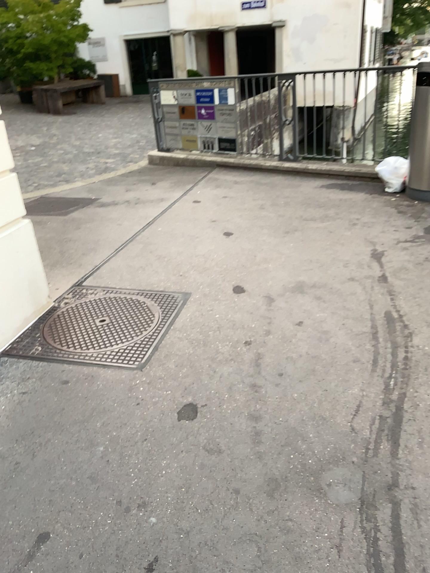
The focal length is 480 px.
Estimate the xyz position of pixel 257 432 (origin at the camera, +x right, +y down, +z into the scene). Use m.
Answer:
(0.17, 0.59, 1.91)

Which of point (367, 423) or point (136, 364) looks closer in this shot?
point (367, 423)

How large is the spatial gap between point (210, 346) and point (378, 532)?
4.00 ft

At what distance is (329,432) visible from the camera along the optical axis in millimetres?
1880

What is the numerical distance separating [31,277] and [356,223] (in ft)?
8.48

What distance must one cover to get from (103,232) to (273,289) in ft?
6.17

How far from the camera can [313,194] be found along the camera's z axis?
486 cm

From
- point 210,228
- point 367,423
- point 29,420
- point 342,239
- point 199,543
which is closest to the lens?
point 199,543

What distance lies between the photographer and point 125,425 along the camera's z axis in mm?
1996

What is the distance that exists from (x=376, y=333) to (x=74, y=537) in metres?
1.69

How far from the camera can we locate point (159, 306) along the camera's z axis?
2.92 meters

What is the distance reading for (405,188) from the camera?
4.64 m

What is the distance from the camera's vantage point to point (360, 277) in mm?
3090

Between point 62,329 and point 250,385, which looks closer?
point 250,385

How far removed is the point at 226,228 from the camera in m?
4.12

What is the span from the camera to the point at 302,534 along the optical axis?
4.91 ft

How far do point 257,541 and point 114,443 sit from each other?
70cm

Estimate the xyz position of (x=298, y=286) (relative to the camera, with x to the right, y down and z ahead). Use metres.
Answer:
(0.52, 0.01, 3.04)

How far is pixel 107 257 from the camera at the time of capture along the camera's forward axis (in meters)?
3.71

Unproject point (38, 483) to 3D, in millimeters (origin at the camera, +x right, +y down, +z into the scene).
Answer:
(-648, 724, 1752)

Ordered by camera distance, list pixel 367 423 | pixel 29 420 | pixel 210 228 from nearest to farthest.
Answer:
pixel 367 423, pixel 29 420, pixel 210 228

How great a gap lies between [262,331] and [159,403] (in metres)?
0.74

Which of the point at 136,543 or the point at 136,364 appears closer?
the point at 136,543
